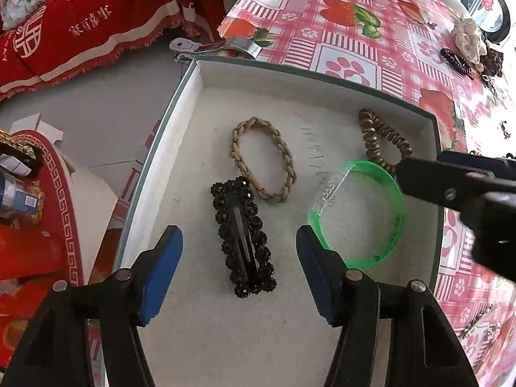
Q1. Width across the black beaded hair clip near (239, 230), please. Report lengths in m. Answer in a sentence.
A1. The estimated width of the black beaded hair clip near (239, 230) is 0.027 m.

Q2. Work out how far the white tray near (210, 343) is from the black beaded hair clip near (239, 230). Report lengths in m. Answer in a sentence.
A2. The real-world distance between the white tray near (210, 343) and the black beaded hair clip near (239, 230) is approximately 0.086 m.

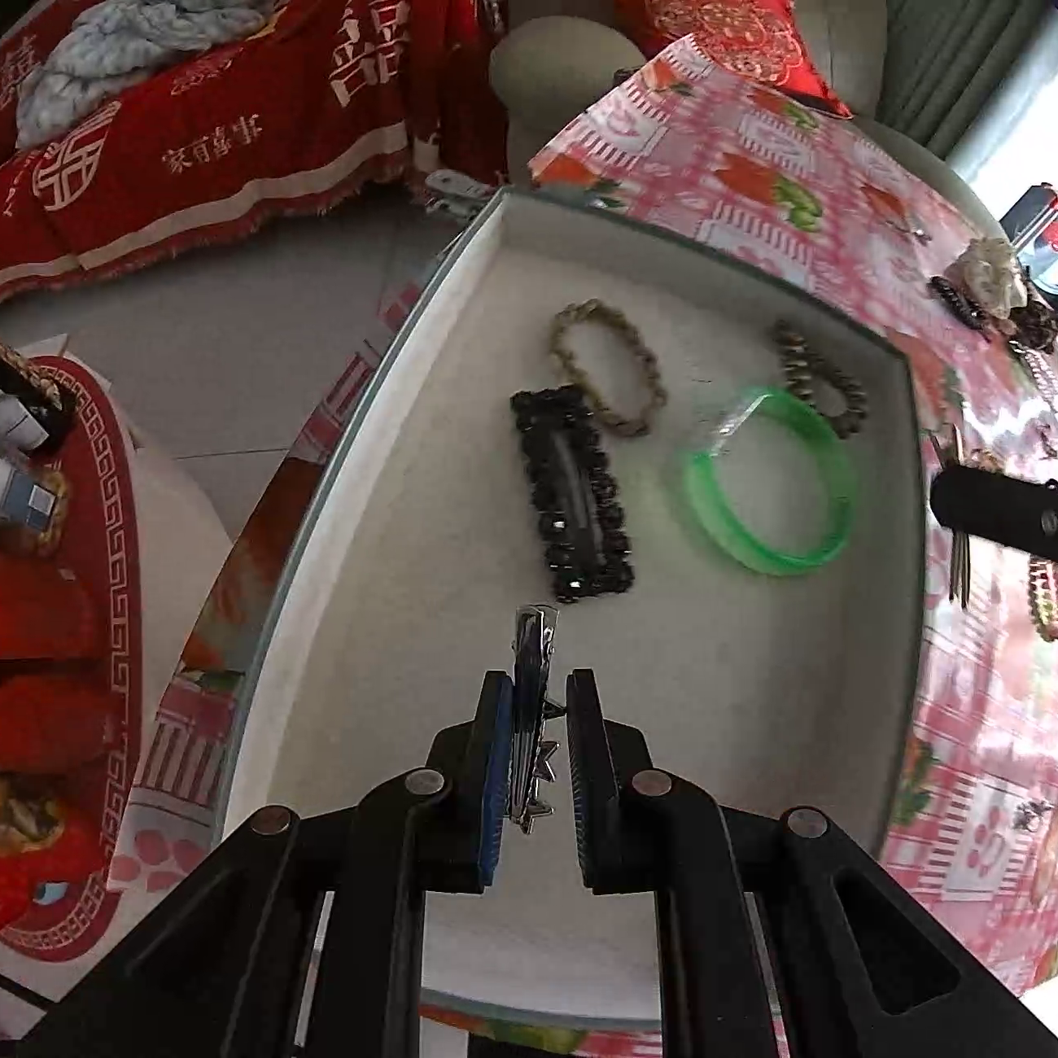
Q3. Width across the black beaded clip near (574, 487), please. Report lengths in m. Answer in a sentence.
A3. The estimated width of the black beaded clip near (574, 487) is 0.029 m.

Q4. Work out how far the shallow white tray near (768, 692) is from the black beaded clip near (574, 487). Report lengths in m. Answer in a sentence.
A4. The real-world distance between the shallow white tray near (768, 692) and the black beaded clip near (574, 487) is approximately 0.100 m.

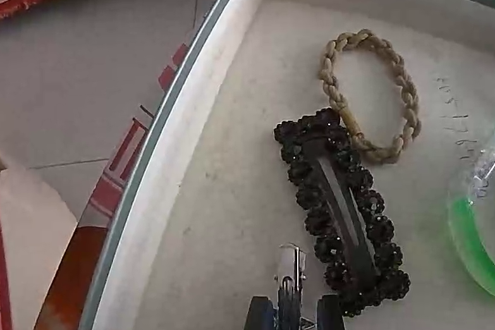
Q5. Work out how far the shallow white tray near (207, 210) is from the black beaded clip near (337, 193). Report lengths in m. Answer in a sentence.
A5. The real-world distance between the shallow white tray near (207, 210) and the black beaded clip near (337, 193) is approximately 0.050 m.

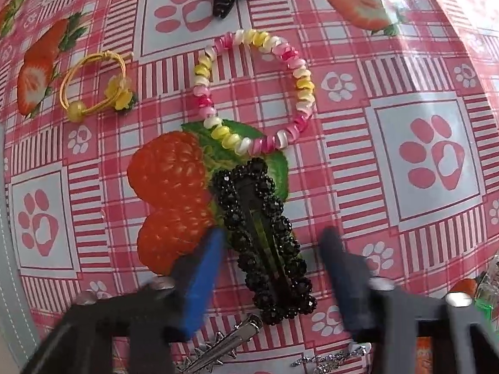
Q6. Work out how far the metal comb clip near (207, 355) is from the black beaded hair clip near (270, 260). Report lengths in m. Answer in a sentence.
A6. The real-world distance between the metal comb clip near (207, 355) and the black beaded hair clip near (270, 260) is approximately 0.065 m.

